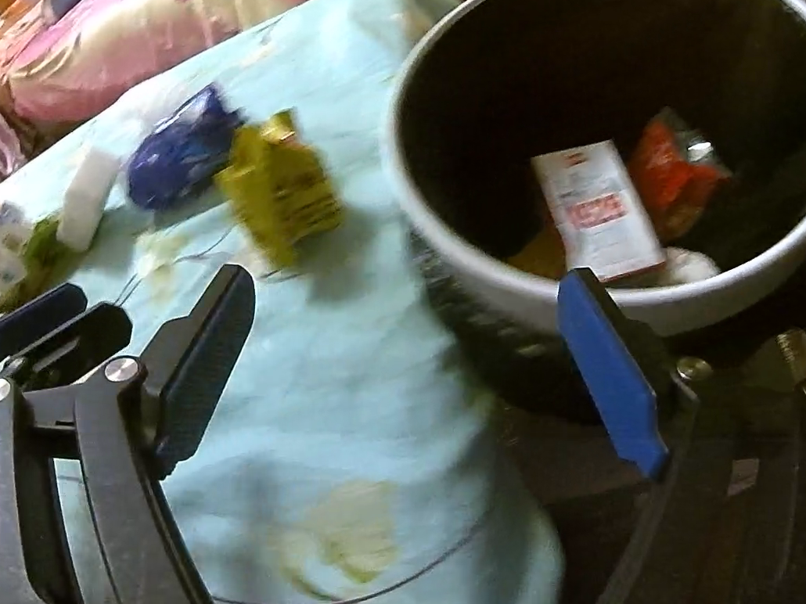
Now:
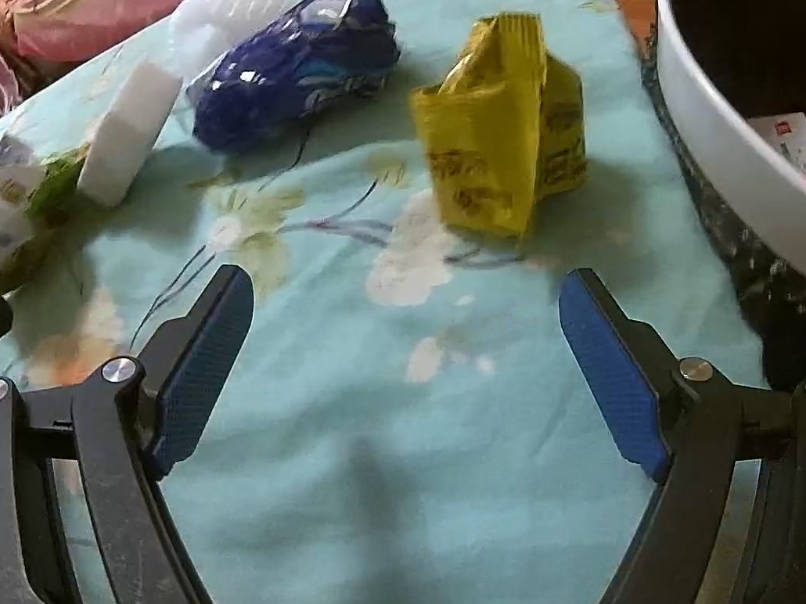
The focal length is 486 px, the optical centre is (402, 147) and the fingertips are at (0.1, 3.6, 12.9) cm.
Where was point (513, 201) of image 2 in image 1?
[277, 239]
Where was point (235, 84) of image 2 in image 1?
[145, 164]
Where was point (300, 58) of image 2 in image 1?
[180, 146]
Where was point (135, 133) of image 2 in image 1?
[91, 199]
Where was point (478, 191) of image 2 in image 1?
[260, 233]
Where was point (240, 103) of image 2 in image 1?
[150, 178]
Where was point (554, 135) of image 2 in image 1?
[300, 194]
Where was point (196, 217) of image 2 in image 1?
[131, 255]
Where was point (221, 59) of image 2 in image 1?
[138, 146]
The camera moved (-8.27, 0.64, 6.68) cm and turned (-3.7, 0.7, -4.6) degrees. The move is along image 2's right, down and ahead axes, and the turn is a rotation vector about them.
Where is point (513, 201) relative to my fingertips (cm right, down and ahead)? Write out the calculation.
Same point in image 1: (277, 239)
Lens distortion: small
With the camera's turn undone = (277, 239) rotated by (3.7, -0.7, 4.6) degrees = (266, 197)
Disparity in x = 266 - 513 = -247 px
Pixels from centre = 266 - 402 = -136 px
Depth = (focal length × move right - pixels from centre × move ahead) / disparity = (486 × (-8.27) - (-136) × 6.68) / (-247) = (-4019.22 - (-908.48)) / (-247) = -3110.74 / (-247) = 12.6 cm
Right of the camera = (x - centre x) × depth / focal length = (513 - 402) × 12.6 / 486 = 2.9 cm
Down from the camera = (y - centre y) × depth / focal length = (201 - 147) × 12.6 / 486 = 1.4 cm
From the fingertips = (right, down, depth) - fingertips = (2.9, 1.4, 12.6) - (0.1, 3.6, 12.9) = (2.8, -2.2, -0.3) cm
Would closing now pinch that exact spot? no
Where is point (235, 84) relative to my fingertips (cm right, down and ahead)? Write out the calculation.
Same point in image 1: (145, 164)
Lens distortion: too large to triangulate
Depth ≈ 17.9 cm
Right of the camera ≈ -6.5 cm
Down from the camera ≈ -2.4 cm
From the fingertips = (right, down, depth) - fingertips = (-6.5, -2.4, 17.9) - (0.1, 3.6, 12.9) = (-6.6, -6.0, 5.0) cm
Would closing now pinch that exact spot? no
